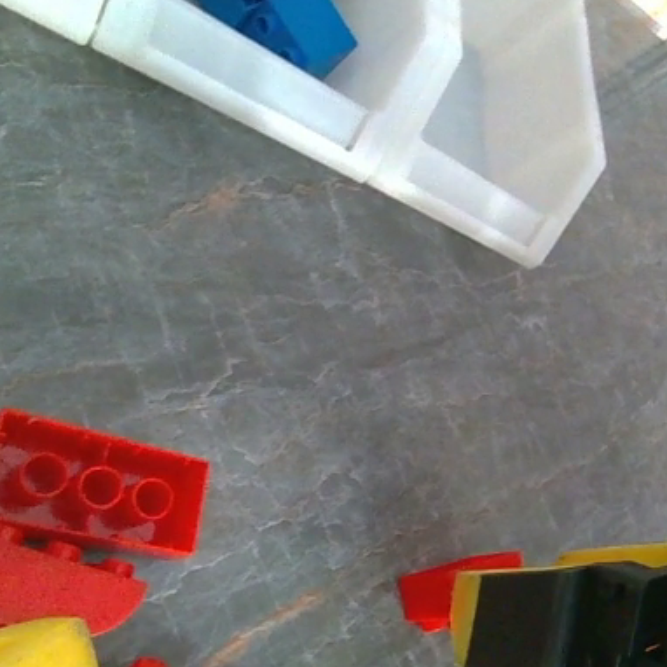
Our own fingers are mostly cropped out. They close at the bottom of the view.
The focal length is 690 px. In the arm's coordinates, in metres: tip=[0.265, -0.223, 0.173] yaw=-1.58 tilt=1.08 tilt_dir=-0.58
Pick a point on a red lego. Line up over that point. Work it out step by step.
Red lego: pixel (70, 482)
Spot straight below the gripper: (50, 665)
Error right in the image ~ -0.009 m (measured parallel to the ground, though from here the point appears right of the landing spot)
Error up in the image ~ 0.050 m
Image right, in the arm's axes = (cos(yaw), sin(yaw)) = (cos(-1.58), sin(-1.58)) = (-0.009, -1.000)
Image up, in the arm's axes = (-sin(yaw), cos(yaw)) = (1.000, -0.009)
Move = error right * image right + error up * image up = -0.009 * (-0.009, -1.000) + 0.050 * (1.000, -0.009) = (0.050, 0.009) m
Goal = tip + move = (0.265, -0.223) + (0.050, 0.009) = (0.315, -0.214) m
Length of the move = sqrt(0.050**2 + 0.009**2) = 0.051 m
Lined up to begin with (within 0.02 m)? 0.051 >= 0.02, so no
